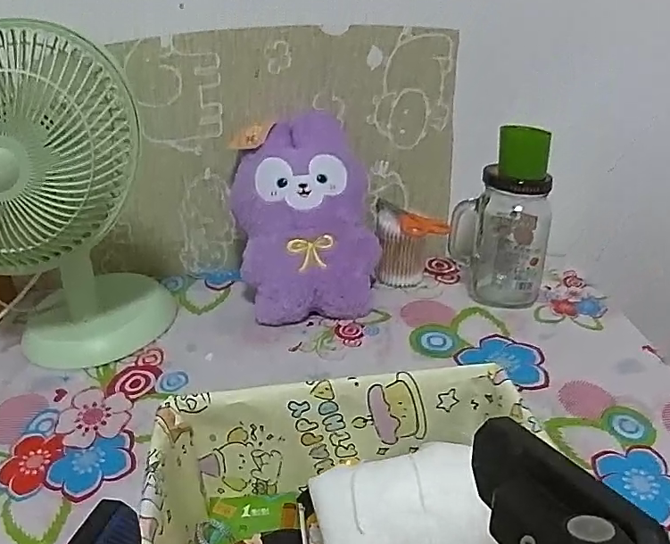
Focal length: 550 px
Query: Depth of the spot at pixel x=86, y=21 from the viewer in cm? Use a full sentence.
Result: From the lens, the spot at pixel x=86, y=21 is about 51.6 centimetres away.
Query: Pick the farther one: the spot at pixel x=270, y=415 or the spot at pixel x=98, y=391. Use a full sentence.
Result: Between the spot at pixel x=270, y=415 and the spot at pixel x=98, y=391, the more distant from the lens is the spot at pixel x=98, y=391.
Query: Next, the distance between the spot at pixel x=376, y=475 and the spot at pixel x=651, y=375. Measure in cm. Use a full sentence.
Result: As the crow flies, the spot at pixel x=376, y=475 to the spot at pixel x=651, y=375 is 34.5 centimetres.
